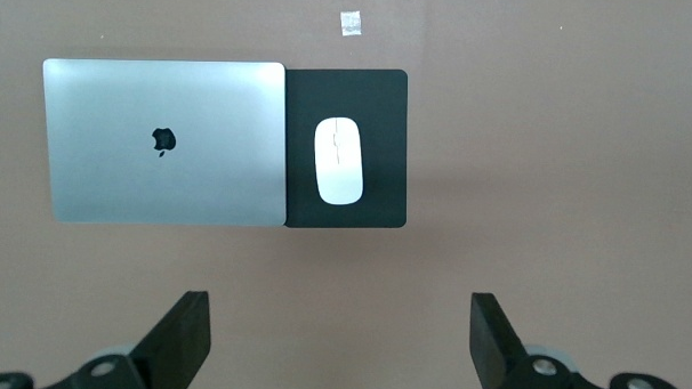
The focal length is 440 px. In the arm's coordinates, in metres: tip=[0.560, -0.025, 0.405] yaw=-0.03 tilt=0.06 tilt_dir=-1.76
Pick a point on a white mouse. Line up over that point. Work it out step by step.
White mouse: at (338, 164)
Spot straight below the gripper: (364, 138)
Gap right in the image ≈ -0.033 m
Gap up in the image ≈ -0.032 m
Image right, in the arm's axes = (cos(yaw), sin(yaw)) = (cos(-0.03), sin(-0.03)) = (1.000, -0.030)
Image up, in the arm's axes = (-sin(yaw), cos(yaw)) = (0.030, 1.000)
Move = gap right * image right + gap up * image up = -0.033 * (1.000, -0.030) + (-0.032) * (0.030, 1.000) = (-0.034, -0.031) m
Target = tip + move = (0.560, -0.025) + (-0.034, -0.031) = (0.526, -0.056) m
Distance to move = sqrt((-0.034)^2 + (-0.031)^2) = 0.046 m
Already lined up (within 0.02 m)? 0.046 >= 0.02, so no
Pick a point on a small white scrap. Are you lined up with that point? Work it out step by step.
Small white scrap: at (348, 17)
Spot straight below the gripper: (364, 138)
Gap right in the image ≈ -0.016 m
Gap up in the image ≈ 0.152 m
Image right, in the arm's axes = (cos(yaw), sin(yaw)) = (cos(-0.03), sin(-0.03)) = (1.000, -0.030)
Image up, in the arm's axes = (-sin(yaw), cos(yaw)) = (0.030, 1.000)
Move = gap right * image right + gap up * image up = -0.016 * (1.000, -0.030) + 0.152 * (0.030, 1.000) = (-0.011, 0.152) m
Target = tip + move = (0.560, -0.025) + (-0.011, 0.152) = (0.549, 0.127) m
Distance to move = sqrt((-0.011)^2 + 0.152^2) = 0.152 m
Lined up (within 0.02 m)? 0.152 >= 0.02, so no
